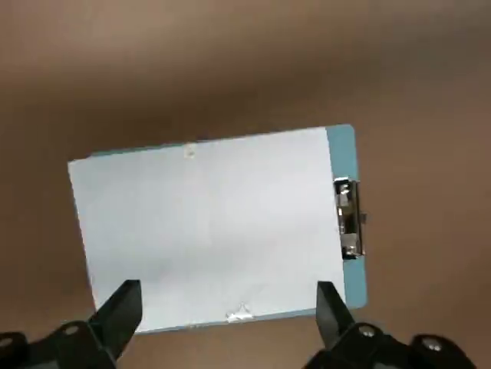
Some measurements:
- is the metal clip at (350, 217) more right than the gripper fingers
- yes
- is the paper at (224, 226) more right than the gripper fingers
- no
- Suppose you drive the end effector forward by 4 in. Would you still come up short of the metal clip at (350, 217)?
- yes
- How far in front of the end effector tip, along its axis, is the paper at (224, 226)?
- 0.193 m
